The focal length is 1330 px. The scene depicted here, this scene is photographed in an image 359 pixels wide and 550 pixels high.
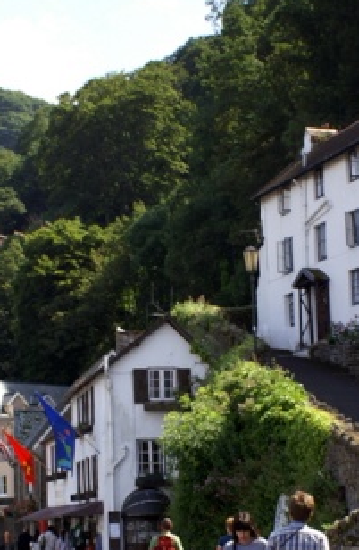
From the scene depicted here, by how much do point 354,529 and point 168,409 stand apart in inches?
1197

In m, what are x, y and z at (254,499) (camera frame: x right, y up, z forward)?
(1.81, -5.37, 31.63)

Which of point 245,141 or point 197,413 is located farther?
point 245,141

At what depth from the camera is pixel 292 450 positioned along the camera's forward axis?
100 feet

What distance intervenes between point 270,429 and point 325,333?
2167cm

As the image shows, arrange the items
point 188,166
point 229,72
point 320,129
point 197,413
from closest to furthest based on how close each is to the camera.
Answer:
point 197,413 < point 320,129 < point 229,72 < point 188,166

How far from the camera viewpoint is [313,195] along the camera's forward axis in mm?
53956

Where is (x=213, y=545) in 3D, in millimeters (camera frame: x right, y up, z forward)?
(863, -6825, 33184)

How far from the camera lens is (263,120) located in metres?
64.5

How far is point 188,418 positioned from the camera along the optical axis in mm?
33820

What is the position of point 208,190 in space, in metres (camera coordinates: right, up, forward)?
(1.41, 4.16, 66.33)

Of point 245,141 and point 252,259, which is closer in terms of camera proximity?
point 252,259

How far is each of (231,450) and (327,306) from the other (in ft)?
69.4

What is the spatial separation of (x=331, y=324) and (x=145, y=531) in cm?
1227

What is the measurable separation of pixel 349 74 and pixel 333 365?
17915 millimetres

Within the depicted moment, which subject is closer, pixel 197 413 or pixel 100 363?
pixel 197 413

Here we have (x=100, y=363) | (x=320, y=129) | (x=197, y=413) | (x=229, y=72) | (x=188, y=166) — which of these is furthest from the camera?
(x=188, y=166)

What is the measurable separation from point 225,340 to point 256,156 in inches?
706

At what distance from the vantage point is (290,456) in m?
30.5

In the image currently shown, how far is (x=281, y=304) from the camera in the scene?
5722cm

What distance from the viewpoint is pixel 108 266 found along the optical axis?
3012 inches

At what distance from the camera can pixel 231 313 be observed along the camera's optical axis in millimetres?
58530

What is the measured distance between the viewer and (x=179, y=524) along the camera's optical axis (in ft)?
112
